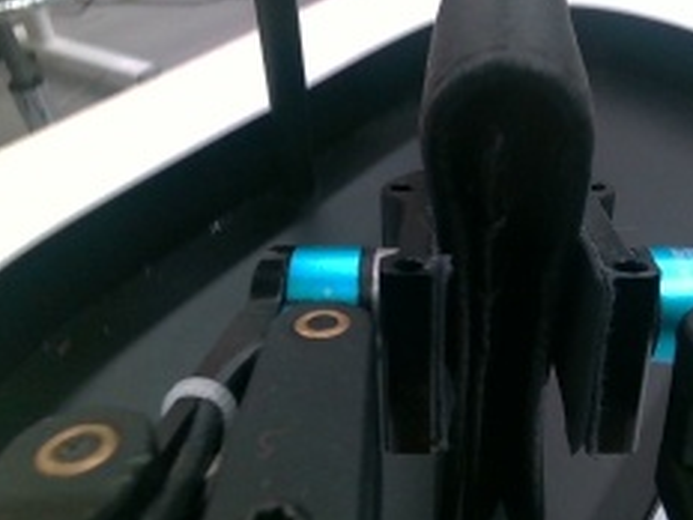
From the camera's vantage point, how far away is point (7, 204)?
0.872ft

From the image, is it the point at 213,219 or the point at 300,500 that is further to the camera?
the point at 213,219

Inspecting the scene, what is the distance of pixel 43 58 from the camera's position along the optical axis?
5.550 ft

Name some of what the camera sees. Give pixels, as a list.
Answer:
- wallet (506, 118)

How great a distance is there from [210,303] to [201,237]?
2.4 centimetres

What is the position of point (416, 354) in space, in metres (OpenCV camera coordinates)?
(0.009, 0.012, 0.082)

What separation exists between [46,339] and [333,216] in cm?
9.0

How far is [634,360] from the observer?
75 millimetres

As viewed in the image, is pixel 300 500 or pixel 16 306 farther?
pixel 16 306

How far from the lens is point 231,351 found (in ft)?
0.255

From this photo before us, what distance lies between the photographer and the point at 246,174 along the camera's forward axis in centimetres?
21.5

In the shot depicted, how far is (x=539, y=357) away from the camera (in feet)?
0.278

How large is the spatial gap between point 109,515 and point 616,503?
0.392 feet

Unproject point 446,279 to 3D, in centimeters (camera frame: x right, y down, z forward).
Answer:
(1.3, 0.2, 8.1)

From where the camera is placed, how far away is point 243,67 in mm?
342

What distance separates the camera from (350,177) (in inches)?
9.17

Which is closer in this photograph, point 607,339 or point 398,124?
point 607,339

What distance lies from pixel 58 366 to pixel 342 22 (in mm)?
263
